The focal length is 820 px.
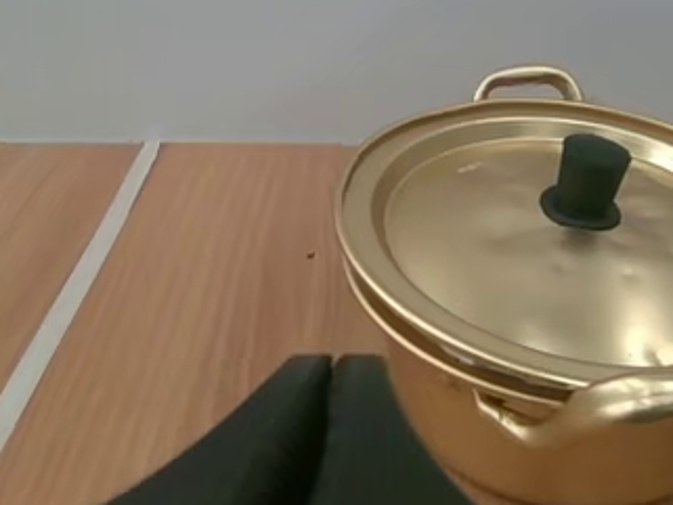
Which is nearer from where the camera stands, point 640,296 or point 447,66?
point 640,296

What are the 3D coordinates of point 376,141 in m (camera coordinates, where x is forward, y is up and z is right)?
(0.305, 0.042, 0.015)

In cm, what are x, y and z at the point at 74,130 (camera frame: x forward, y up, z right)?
(50.2, 7.4, -15.6)

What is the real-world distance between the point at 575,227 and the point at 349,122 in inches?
9.54

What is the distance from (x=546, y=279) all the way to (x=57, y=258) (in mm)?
247

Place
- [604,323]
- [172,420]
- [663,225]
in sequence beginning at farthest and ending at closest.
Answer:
[172,420] → [663,225] → [604,323]

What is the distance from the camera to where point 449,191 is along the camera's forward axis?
11.35 inches

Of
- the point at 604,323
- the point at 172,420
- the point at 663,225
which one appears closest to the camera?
the point at 604,323

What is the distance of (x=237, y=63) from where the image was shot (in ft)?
1.529

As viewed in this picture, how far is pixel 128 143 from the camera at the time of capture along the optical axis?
0.499m

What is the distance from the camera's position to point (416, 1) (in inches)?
17.14

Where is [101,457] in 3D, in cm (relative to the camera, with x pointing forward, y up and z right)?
(29.8, -7.1, -8.0)

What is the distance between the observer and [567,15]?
433 millimetres

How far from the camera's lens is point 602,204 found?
0.853 ft

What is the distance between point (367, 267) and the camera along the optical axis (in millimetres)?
256

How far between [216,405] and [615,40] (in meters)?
0.293

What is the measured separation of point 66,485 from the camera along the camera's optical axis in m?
0.288

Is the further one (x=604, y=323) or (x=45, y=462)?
(x=45, y=462)

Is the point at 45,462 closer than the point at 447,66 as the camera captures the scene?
Yes

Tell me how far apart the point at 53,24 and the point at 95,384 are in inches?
9.12

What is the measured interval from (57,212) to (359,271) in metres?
0.236

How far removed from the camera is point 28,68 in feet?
1.571

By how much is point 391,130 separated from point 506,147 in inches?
1.87
